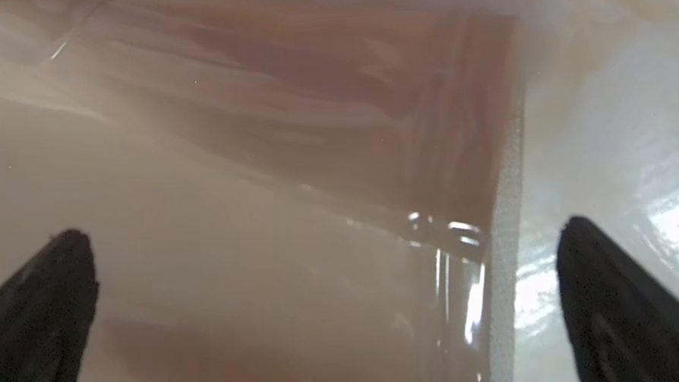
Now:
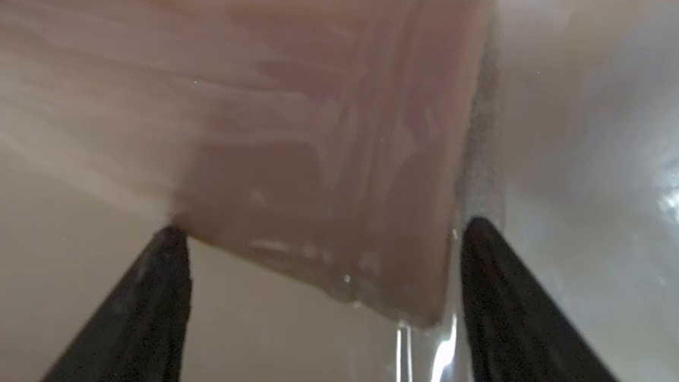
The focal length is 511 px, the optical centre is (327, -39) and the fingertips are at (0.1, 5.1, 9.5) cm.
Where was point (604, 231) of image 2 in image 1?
[598, 194]
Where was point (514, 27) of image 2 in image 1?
[533, 40]
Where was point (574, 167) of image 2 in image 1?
[576, 146]
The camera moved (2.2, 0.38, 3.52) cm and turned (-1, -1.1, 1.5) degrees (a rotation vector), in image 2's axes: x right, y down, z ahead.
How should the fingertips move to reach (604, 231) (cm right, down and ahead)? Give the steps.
In image 1: (598, 194)
Lens distortion: small
Without the rotation = (598, 194) rotated by (1, 1.1, -1.5) degrees = (614, 178)
Parallax in y = 178 - 231 = -53 px
Pixels from centre = 178 - (-39) = 217 px
Depth = (focal length * move down - pixels from centre * move ahead) / parallax = (511 * 0.38 - 217 * 3.52) / (-53) = (194.18 - 763.84) / (-53) = -569.66 / (-53) = 10.7 cm
Right of the camera ≈ 5.8 cm
Down from the camera ≈ 5.3 cm
From the fingertips = (right, down, depth) - fingertips = (5.8, 5.3, 10.7) - (0.1, 5.1, 9.5) = (5.7, 0.2, 1.2) cm
Is that point where the fingertips would close? no
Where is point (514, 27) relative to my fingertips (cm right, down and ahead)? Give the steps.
In image 1: (533, 40)
Lens distortion: small
Without the rotation = (533, 40) rotated by (1, 1.1, -1.5) degrees = (546, 26)
Parallax in x = 546 - 514 = 32 px
Pixels from centre = 546 - 327 = 219 px
Depth = (focal length * move right - pixels from centre * move ahead) / parallax = (511 * 2.2 - 219 * 3.52) / 32 = (1124.2 - 770.88) / 32 = 353.32 / 32 = 11.0 cm
Right of the camera = (x - centre x) * depth / focal length = (514 - 327) * 11.0 / 511 = 4.0 cm
Down from the camera = (y - centre y) * depth / focal length = (27 - (-39)) * 11.0 / 511 = 1.4 cm
From the fingertips = (right, down, depth) - fingertips = (4.0, 1.4, 11.0) - (0.1, 5.1, 9.5) = (3.9, -3.7, 1.5) cm
Is that point where the fingertips would close? no
